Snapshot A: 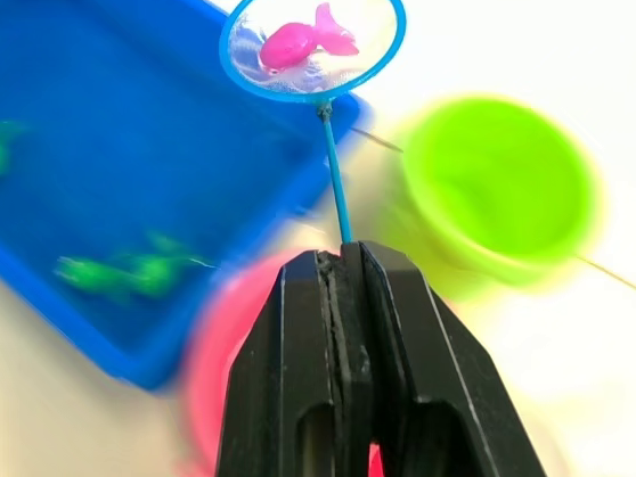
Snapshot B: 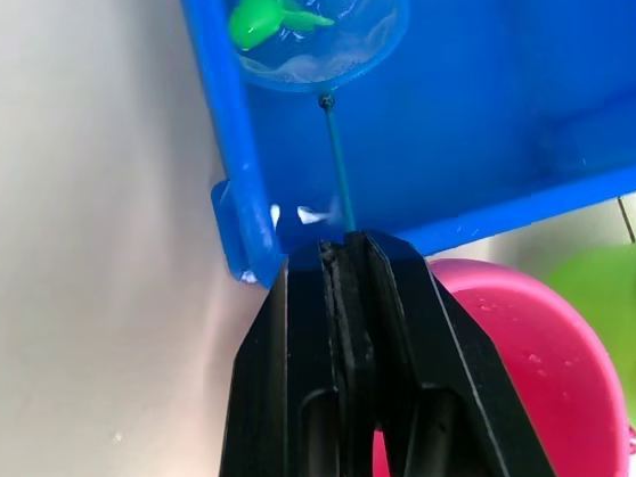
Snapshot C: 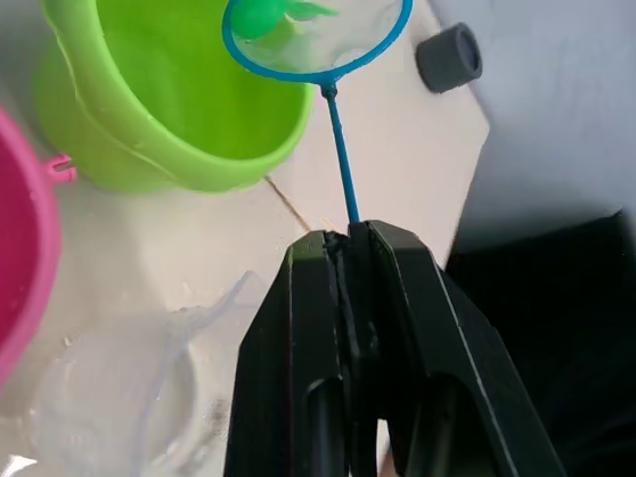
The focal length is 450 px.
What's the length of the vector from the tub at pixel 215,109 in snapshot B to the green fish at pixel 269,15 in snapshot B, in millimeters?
65
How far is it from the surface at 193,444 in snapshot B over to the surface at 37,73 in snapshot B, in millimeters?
173
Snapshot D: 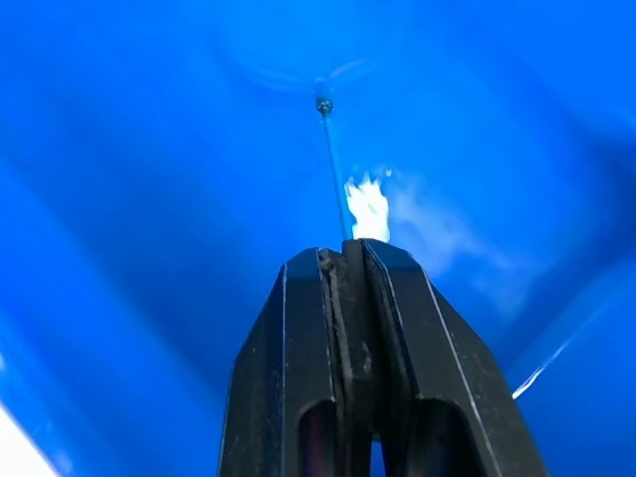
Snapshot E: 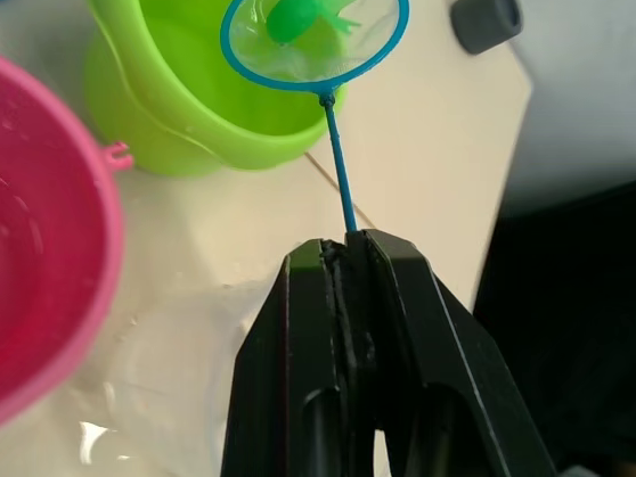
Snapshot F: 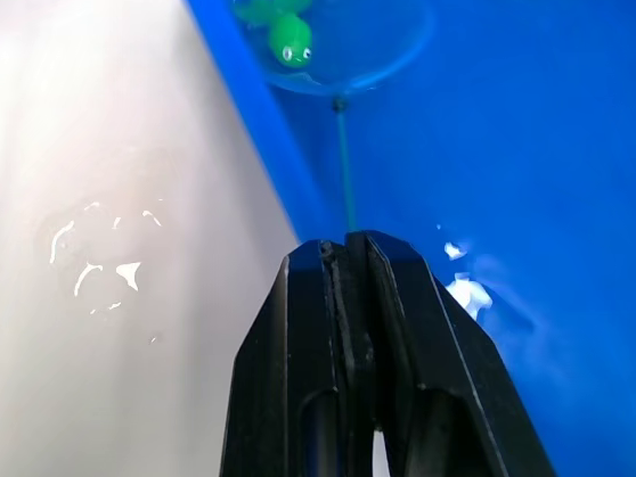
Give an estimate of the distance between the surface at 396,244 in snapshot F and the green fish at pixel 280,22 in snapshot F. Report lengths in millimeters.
124
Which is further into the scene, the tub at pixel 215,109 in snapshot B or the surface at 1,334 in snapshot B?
surface at 1,334 in snapshot B
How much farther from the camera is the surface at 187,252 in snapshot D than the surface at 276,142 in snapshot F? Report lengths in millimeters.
37
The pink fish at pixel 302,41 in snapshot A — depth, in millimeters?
175
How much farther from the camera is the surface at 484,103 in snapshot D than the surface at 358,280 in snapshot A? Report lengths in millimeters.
85
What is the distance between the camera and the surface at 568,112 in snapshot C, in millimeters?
611
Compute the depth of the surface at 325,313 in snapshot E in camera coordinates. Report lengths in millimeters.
64
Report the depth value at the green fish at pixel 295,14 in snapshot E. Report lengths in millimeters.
177
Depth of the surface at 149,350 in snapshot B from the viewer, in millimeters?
193
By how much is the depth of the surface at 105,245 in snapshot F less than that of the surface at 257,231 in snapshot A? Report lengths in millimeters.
41
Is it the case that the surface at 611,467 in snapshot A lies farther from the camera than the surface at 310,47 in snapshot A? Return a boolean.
true
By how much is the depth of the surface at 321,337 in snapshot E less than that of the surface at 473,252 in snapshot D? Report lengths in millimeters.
96
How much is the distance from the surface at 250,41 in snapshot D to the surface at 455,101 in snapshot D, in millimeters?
78
